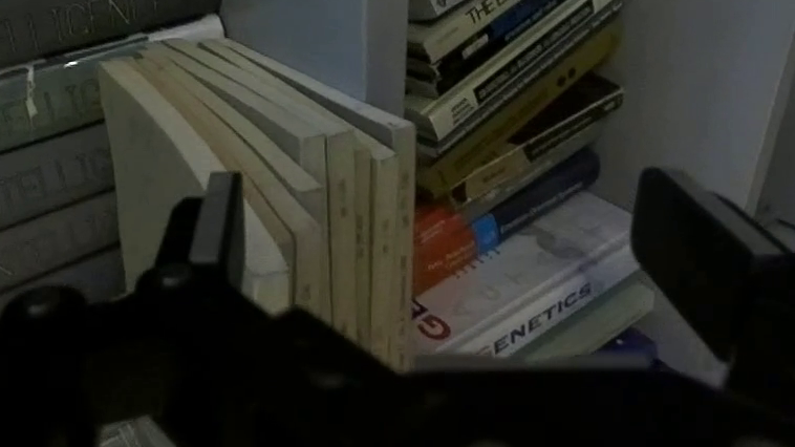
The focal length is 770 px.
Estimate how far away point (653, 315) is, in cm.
69.8
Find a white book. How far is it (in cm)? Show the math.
Location: (564, 259)
Opposite edges: (498, 245), (551, 327)
Span in pixels = √((551 − 498)² + (327 − 245)²) = 98 px
True span ≈ 8.1 cm
Distance from the camera = focal length × true span / span in pixels = 770 × 8.1 / 98 = 63.6 cm
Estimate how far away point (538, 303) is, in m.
0.619
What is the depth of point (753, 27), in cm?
57.5
